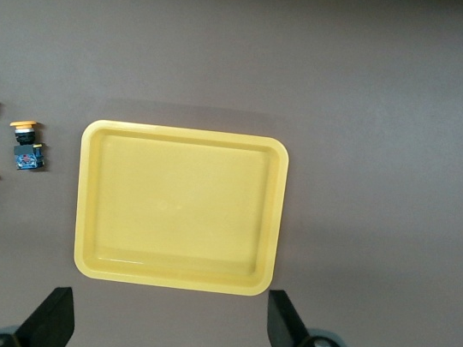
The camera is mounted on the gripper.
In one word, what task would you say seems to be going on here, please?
Tidying

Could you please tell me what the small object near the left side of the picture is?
A small toy figure

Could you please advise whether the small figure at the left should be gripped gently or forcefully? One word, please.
Gently

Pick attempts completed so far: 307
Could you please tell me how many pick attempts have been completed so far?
So far, 307 pick attempts have been completed.

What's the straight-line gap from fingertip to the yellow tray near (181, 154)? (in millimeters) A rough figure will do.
Approximately 403 mm

